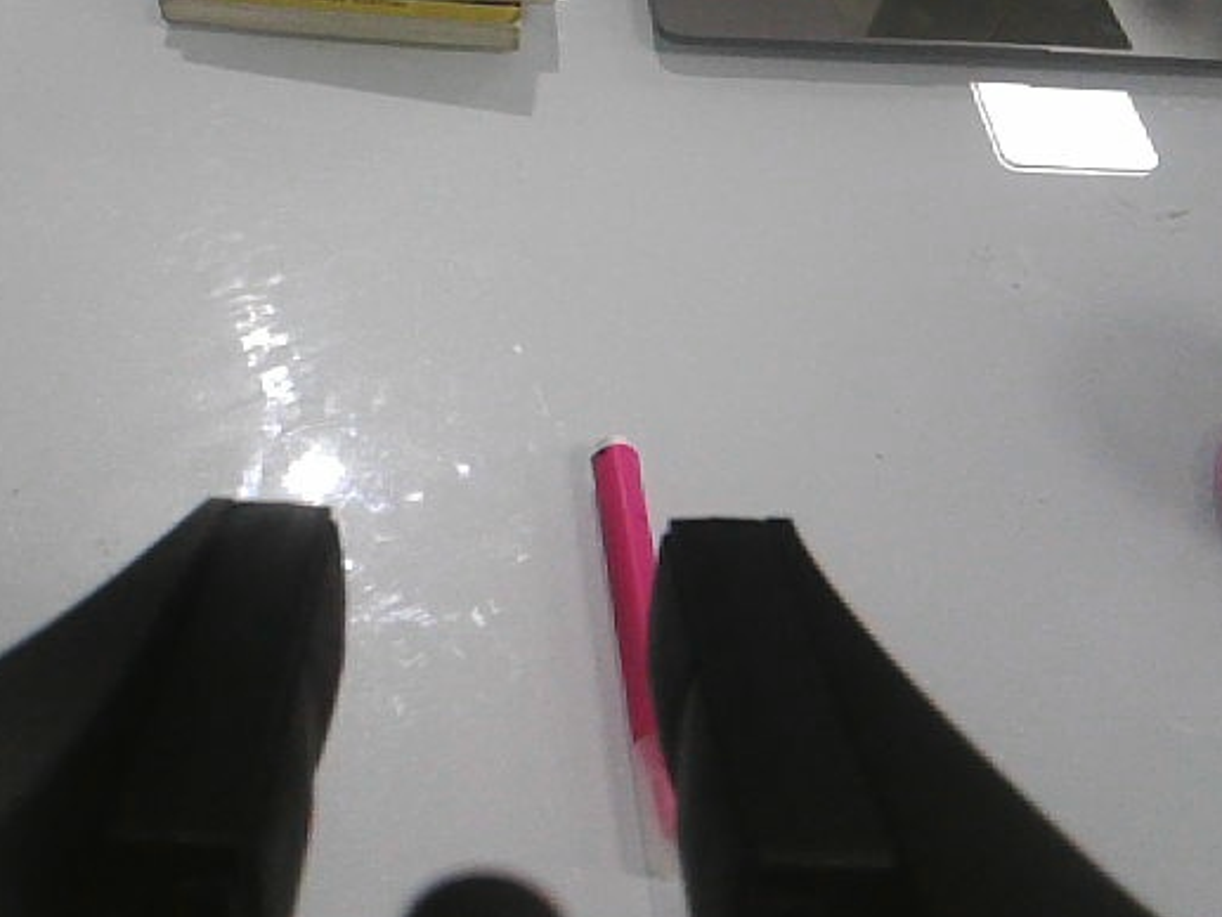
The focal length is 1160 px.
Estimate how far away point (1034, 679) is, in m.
0.356
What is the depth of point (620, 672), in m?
0.346
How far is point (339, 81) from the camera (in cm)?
48.8
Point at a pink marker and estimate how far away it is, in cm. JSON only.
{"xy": [625, 601], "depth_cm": 34.8}
